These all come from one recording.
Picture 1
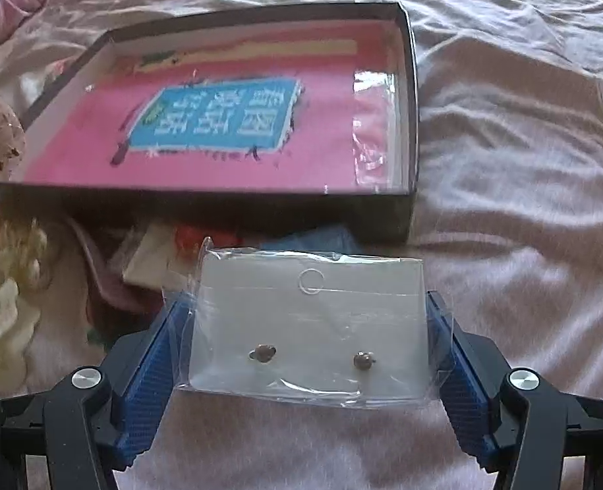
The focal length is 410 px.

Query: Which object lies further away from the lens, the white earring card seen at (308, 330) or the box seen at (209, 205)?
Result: the box
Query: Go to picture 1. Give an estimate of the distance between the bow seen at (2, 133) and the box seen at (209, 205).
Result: 0.114m
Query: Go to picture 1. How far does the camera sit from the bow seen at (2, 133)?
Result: 0.152m
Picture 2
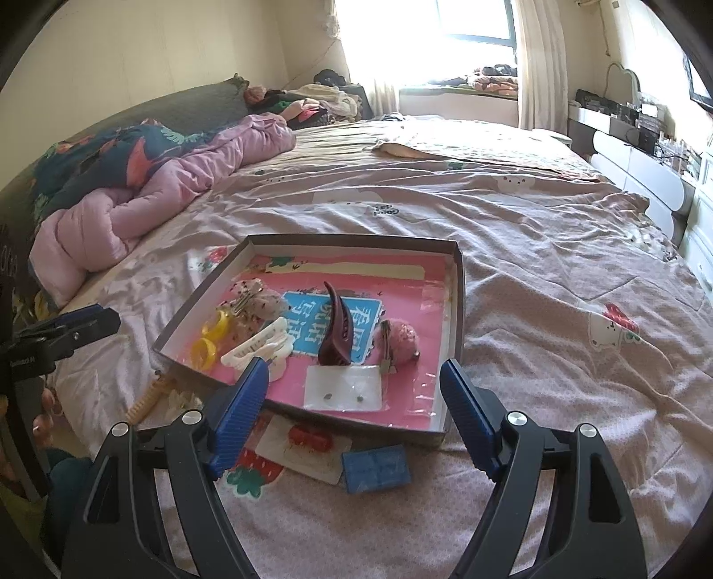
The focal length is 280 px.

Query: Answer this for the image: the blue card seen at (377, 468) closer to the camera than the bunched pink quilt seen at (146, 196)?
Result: yes
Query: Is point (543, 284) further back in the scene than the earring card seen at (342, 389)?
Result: yes
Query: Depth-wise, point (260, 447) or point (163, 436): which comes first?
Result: point (163, 436)
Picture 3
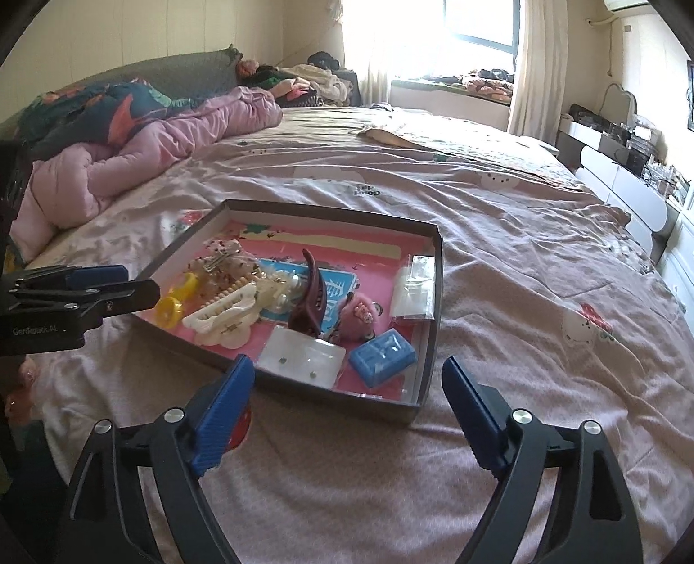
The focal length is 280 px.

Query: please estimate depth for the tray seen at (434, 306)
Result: 0.229m
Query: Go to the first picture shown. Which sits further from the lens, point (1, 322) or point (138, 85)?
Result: point (138, 85)
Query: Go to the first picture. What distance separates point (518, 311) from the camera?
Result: 0.157m
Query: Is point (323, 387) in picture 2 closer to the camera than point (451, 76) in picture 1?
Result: yes
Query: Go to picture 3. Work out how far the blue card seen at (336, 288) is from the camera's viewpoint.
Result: 0.280m
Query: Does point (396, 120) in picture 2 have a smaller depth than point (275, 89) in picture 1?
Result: no
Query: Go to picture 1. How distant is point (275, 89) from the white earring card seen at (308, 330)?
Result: 0.229m
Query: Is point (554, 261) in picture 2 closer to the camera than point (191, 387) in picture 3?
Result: no
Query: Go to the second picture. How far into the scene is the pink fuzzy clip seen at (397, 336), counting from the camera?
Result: 0.222m
